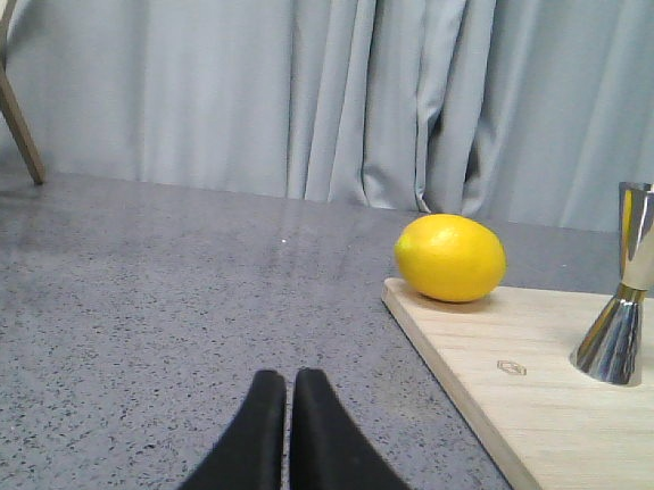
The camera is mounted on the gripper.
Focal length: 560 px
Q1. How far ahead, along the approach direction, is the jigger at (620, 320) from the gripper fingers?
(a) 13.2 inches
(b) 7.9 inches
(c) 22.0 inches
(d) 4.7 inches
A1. b

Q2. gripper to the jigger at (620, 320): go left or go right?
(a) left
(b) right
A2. b

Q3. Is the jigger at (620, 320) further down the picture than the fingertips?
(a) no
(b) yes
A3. a

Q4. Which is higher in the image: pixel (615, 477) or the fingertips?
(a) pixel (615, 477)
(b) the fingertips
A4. b

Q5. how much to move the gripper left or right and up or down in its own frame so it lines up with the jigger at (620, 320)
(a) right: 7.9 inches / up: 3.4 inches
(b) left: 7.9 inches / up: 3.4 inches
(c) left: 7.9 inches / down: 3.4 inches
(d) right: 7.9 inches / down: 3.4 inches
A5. d

